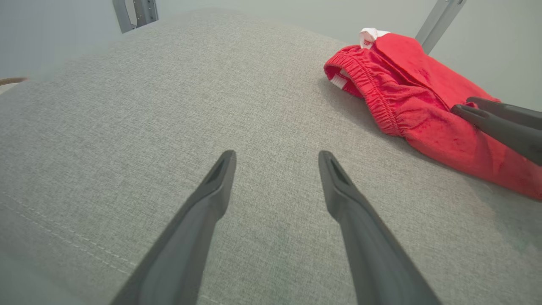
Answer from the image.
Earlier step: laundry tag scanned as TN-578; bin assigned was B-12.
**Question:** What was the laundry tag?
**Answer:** The laundry tag was TN-578.

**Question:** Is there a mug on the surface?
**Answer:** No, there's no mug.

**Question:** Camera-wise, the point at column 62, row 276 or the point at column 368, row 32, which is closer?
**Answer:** the point at column 62, row 276

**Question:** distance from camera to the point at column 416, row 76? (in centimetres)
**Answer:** 20.8 centimeters

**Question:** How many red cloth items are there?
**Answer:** One.

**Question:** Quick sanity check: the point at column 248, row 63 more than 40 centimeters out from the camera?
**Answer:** no

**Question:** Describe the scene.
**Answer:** A grey fabric-covered surface fills most of the view, with a pale wall behind it. Crumpled red cloth with a gathered elastic edge lies at the right, with dark gripper-like fingers over it. Two more dark fingers reach in from the bottom of the image.

